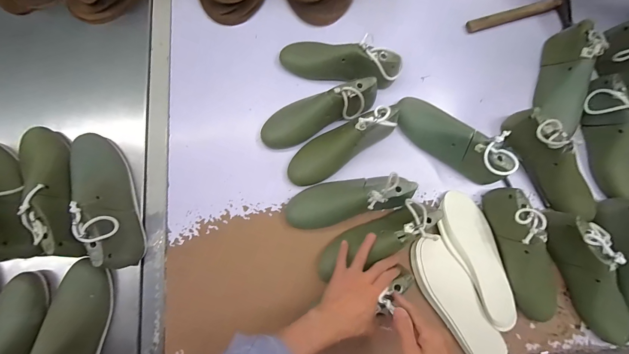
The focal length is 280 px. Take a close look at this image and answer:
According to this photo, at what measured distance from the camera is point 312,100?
0.519 m

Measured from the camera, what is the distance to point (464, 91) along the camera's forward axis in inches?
23.52

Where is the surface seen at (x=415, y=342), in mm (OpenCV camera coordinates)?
(131, 214, 357)

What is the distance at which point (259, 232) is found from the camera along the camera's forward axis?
55.4 centimetres

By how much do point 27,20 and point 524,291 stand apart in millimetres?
1143

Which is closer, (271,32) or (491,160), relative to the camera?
(491,160)

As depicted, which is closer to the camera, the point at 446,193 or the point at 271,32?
the point at 446,193

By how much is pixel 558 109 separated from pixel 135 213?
86.4 centimetres

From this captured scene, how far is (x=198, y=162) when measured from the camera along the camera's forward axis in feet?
1.839

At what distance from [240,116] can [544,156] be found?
0.592 metres

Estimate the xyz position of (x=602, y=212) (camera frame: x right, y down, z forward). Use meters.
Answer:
(0.541, 0.067, 0.520)

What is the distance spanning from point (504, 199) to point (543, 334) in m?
0.256

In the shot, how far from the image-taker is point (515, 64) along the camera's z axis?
0.598m

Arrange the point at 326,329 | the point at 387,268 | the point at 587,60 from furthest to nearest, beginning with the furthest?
the point at 587,60, the point at 387,268, the point at 326,329

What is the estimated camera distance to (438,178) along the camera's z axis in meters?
0.550

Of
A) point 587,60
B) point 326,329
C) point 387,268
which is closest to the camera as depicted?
point 326,329

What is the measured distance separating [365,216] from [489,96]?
373mm

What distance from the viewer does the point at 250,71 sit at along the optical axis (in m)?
0.594

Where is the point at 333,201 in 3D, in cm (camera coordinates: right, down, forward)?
(3.5, 4.5, 51.8)

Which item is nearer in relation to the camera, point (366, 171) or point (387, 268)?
point (387, 268)

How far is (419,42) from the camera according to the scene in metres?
0.607

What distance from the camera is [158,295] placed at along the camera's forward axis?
0.507 meters

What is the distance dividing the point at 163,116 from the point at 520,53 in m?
0.773
